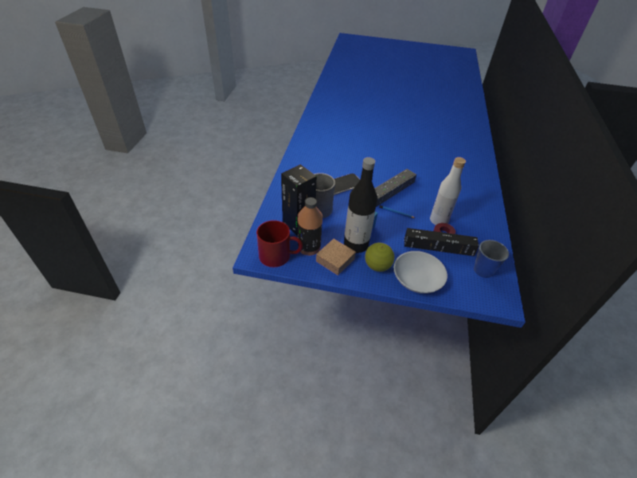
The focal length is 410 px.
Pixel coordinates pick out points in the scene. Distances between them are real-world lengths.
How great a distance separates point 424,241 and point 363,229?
0.667 feet

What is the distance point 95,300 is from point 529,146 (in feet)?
6.56

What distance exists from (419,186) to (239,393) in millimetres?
1077

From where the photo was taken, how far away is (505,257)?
1.11m

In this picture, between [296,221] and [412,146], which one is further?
[412,146]

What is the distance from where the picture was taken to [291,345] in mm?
1805

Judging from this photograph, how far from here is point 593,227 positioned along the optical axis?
3.289 ft

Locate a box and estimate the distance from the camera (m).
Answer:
(296, 193), 1.120 m

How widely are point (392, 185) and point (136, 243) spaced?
1.49m

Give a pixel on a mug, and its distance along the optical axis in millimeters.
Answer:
(277, 250), 1099 millimeters

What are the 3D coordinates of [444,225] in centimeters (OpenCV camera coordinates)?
(39.5, -4.4, 127.0)

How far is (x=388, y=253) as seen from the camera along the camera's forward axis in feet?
3.63

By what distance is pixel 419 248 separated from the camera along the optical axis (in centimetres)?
121.7

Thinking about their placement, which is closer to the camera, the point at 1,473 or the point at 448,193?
the point at 448,193

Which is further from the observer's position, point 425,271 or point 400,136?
point 400,136

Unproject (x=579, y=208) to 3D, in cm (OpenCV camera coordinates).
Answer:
(69.8, -8.2, 108.6)

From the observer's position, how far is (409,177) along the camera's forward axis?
1.40 metres

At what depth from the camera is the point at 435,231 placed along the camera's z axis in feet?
3.97

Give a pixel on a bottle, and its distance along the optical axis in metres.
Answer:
[361, 209], 1.075 metres

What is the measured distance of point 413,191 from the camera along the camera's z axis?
1.41 m
